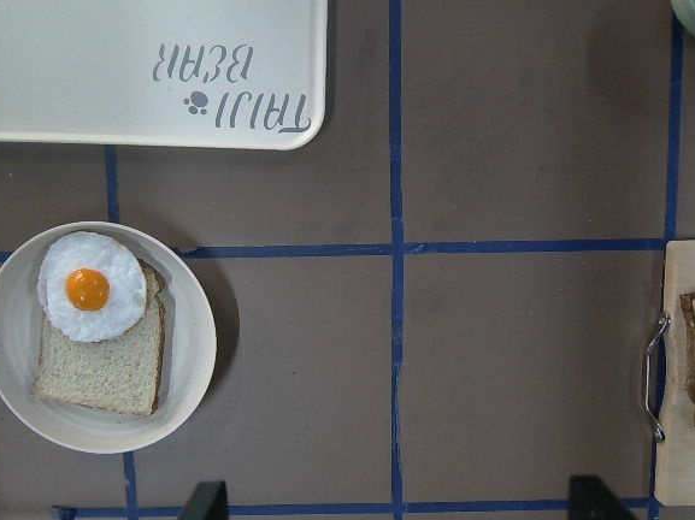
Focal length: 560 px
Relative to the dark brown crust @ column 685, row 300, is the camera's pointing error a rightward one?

No.

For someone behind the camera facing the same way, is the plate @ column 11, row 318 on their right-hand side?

No.

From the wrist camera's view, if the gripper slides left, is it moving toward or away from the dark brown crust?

Away from.

